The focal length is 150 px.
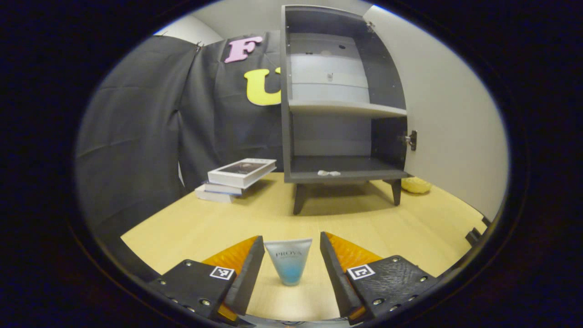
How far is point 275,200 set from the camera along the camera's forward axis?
53.9cm

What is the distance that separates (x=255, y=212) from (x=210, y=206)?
0.19 metres

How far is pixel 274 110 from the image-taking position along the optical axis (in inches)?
33.49

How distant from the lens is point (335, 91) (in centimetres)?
57.9

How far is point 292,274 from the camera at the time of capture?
12.3cm

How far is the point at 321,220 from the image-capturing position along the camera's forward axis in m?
0.40

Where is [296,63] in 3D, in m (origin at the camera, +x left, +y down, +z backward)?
(-0.031, -0.576, -0.556)

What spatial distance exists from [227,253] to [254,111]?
35.44 inches

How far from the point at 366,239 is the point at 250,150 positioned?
0.84 m

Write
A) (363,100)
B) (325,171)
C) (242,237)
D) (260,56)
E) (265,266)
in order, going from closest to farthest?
1. (265,266)
2. (242,237)
3. (325,171)
4. (363,100)
5. (260,56)

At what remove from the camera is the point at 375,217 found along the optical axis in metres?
0.36

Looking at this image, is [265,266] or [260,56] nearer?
[265,266]

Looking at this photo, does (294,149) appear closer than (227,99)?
Yes

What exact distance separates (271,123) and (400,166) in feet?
2.46

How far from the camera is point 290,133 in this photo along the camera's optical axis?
1.304 ft

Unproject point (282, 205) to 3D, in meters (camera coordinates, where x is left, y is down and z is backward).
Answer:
(0.026, 0.163, -0.502)

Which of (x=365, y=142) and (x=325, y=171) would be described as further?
(x=365, y=142)

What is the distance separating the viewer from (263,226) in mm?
380

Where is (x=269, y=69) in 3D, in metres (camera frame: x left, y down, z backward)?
(0.138, -0.745, -0.791)

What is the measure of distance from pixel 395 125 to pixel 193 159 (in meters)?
1.21

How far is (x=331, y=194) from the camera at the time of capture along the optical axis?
0.56 meters

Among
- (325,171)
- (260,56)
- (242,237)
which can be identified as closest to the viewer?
(242,237)

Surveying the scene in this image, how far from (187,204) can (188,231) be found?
202mm
